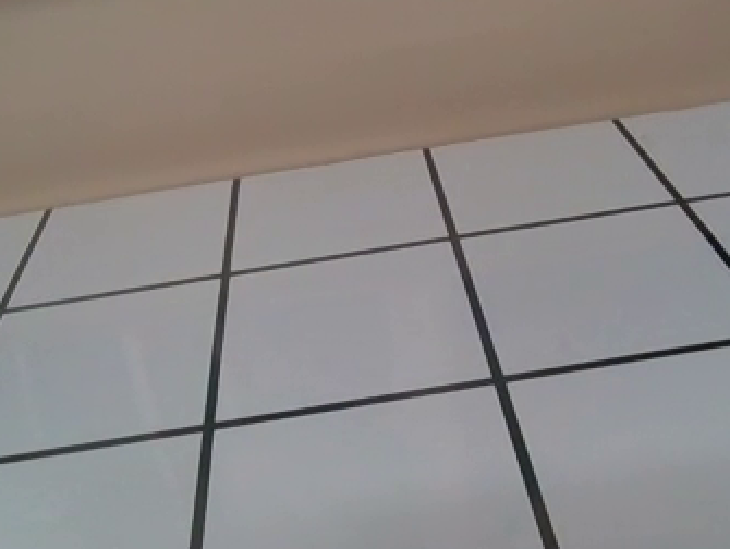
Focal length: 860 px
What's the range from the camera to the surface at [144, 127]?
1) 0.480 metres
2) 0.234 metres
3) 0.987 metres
1
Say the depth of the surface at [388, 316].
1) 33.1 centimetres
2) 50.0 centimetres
1
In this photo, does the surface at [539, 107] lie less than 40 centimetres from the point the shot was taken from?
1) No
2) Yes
1
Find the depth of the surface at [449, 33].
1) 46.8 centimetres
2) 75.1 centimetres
1
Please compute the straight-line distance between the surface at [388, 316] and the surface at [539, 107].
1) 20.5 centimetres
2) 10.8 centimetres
1
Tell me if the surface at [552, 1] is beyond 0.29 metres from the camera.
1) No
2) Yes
2
